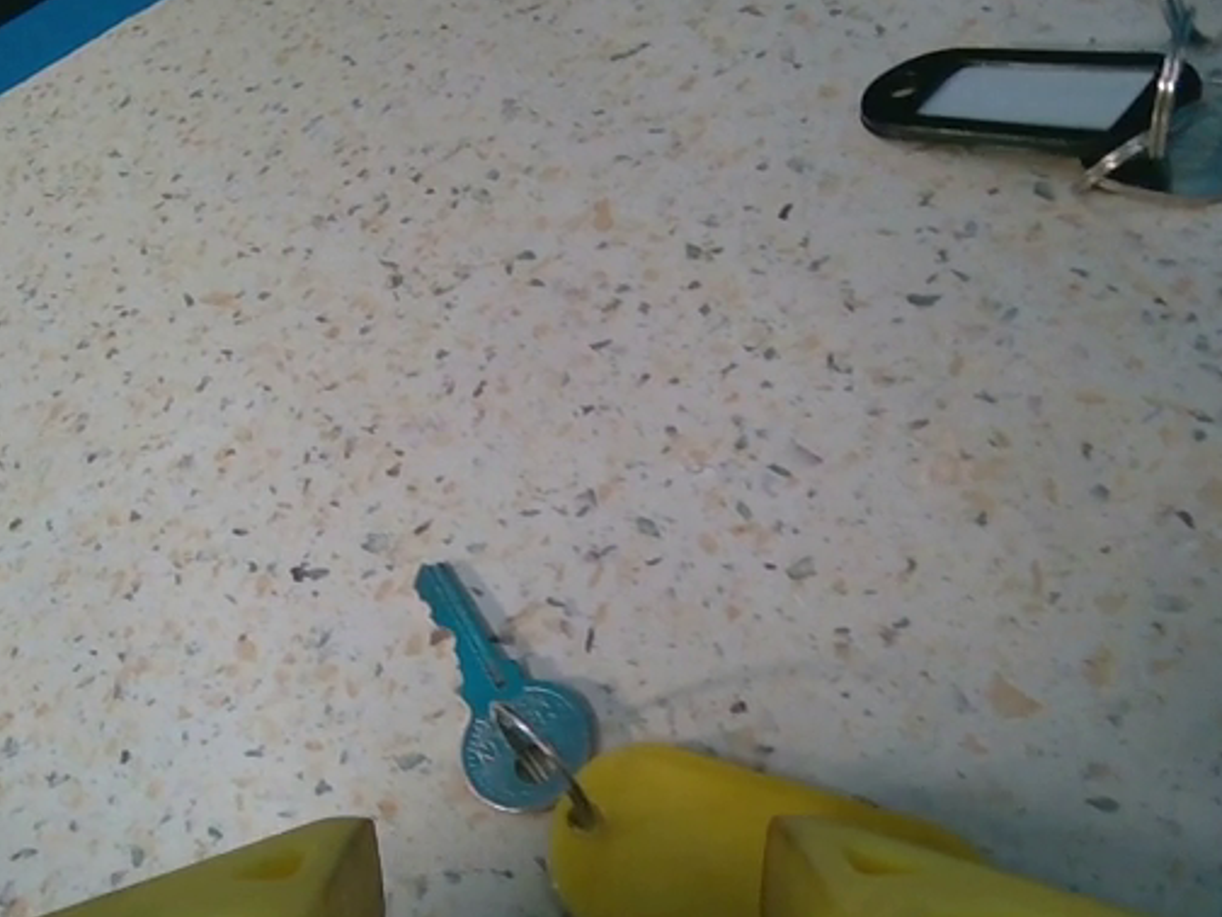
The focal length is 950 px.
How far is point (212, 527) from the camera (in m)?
0.15
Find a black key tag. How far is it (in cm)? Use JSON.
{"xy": [1014, 98], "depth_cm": 14.8}
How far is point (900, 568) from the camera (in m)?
0.12
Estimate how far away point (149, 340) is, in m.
0.18
